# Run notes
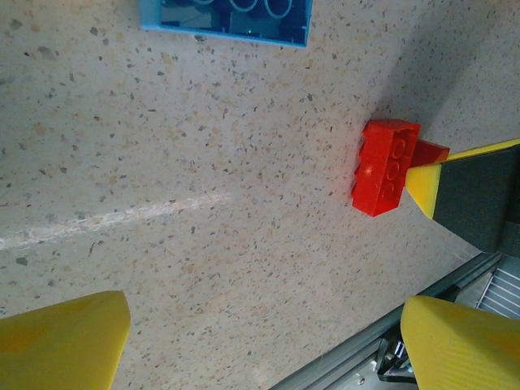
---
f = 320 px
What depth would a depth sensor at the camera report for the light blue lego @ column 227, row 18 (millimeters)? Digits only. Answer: 116
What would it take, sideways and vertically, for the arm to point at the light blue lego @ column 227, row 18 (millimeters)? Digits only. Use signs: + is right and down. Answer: (-14, -78)
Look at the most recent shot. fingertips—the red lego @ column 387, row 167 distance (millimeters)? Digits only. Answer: 151
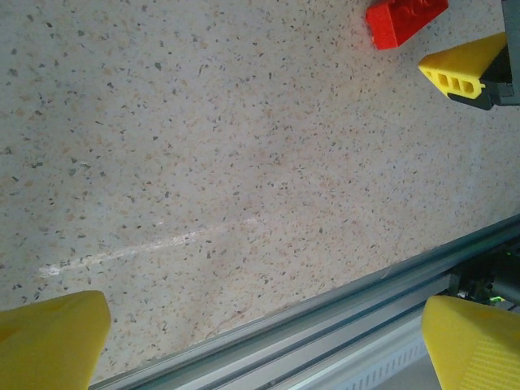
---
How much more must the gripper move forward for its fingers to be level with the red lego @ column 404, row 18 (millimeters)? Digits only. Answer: 196
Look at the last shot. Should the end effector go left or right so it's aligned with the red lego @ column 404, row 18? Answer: right
